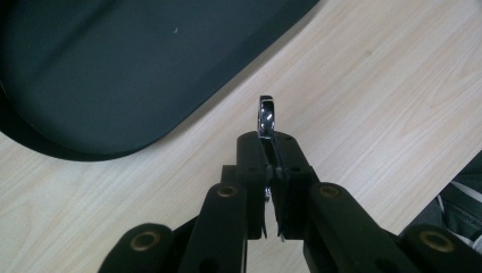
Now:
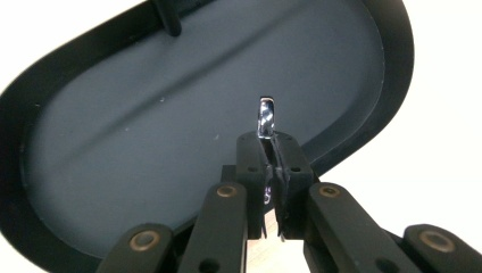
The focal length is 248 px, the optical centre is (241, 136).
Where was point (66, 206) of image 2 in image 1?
[51, 112]
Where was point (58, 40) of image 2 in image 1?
out of view
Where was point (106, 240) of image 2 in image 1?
[94, 138]
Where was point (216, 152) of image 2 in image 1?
[179, 45]
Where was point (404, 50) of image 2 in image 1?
out of view
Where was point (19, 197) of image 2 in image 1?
[5, 106]
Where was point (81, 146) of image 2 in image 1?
[51, 54]
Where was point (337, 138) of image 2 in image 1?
[290, 18]
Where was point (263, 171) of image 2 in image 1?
on the gripper
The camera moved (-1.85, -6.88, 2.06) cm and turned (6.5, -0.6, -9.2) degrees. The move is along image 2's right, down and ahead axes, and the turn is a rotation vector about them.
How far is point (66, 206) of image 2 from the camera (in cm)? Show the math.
Match in image 1: (51, 112)
Lens distortion: small
Without the rotation = (51, 112) rotated by (-6.5, 0.6, 9.2) degrees = (61, 111)
Disparity in y = 111 − 206 = -95 px
Pixels from centre = 111 − 136 = -25 px
Depth = (focal length × move down − pixels from centre × move ahead) / disparity = (248 × (-6.88) − (-25) × 2.06) / (-95) = (-1706.24 − (-51.5)) / (-95) = -1654.74 / (-95) = 17.4 cm
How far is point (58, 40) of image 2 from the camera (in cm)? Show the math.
Match in image 1: out of view, so can't triangulate
Depth by eye ≈ 17.1 cm
